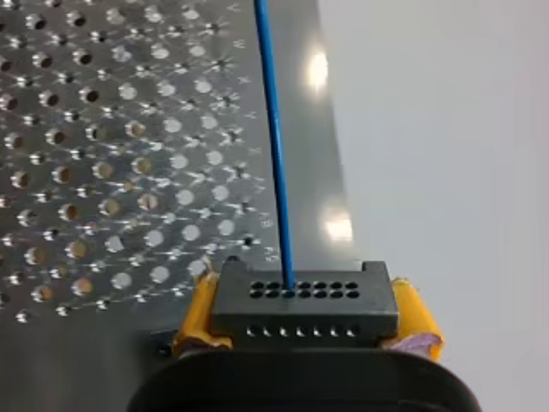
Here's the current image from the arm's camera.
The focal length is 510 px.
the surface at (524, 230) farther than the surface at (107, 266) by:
2 inches
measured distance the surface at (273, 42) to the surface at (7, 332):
8 inches
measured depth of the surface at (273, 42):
12 inches
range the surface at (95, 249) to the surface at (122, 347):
2 inches
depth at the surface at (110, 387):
11 inches
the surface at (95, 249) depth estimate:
11 inches
